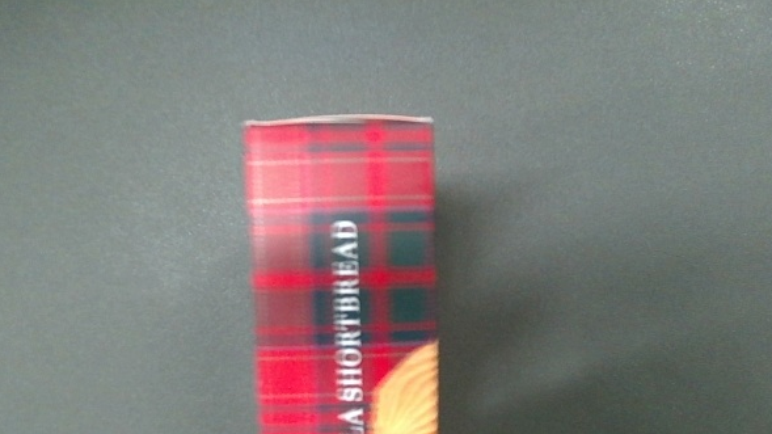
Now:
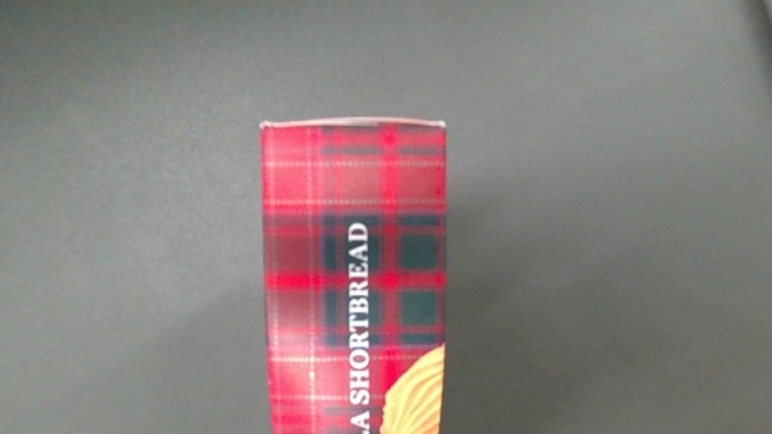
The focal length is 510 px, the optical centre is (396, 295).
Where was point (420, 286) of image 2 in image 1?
moved
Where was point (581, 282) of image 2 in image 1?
out of view
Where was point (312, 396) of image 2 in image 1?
moved
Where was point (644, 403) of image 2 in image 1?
out of view
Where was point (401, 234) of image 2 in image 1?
moved
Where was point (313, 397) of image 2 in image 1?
moved
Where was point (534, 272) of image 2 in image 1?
[714, 279]
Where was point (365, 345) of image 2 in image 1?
moved
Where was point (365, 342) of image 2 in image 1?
moved
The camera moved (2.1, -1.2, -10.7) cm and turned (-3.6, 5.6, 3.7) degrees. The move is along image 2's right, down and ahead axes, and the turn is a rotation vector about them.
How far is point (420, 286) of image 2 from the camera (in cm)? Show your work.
Same point in image 1: it moved, so can't triangulate
Estimated depth ≈ 10.9 cm
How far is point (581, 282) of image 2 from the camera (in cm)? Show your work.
Same point in image 1: out of view, so can't triangulate
Estimated depth ≈ 32.7 cm
